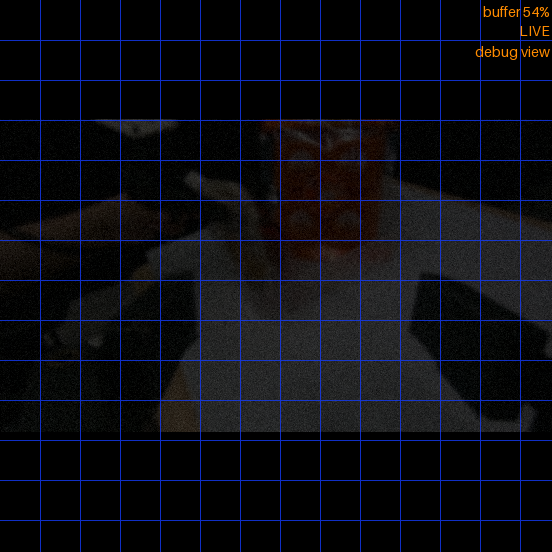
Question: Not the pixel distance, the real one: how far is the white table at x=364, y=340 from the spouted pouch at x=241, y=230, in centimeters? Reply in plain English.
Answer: Straight line: 17.8 centimetres.

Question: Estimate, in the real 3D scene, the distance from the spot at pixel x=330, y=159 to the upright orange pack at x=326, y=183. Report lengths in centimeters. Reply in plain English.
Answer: approx 3.1 centimetres

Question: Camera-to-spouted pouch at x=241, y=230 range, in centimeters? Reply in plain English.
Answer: About 31.2 centimetres.

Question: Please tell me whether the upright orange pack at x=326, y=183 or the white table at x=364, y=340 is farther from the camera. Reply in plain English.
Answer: That's the upright orange pack.

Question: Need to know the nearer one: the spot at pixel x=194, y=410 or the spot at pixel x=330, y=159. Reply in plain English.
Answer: The spot at pixel x=194, y=410.

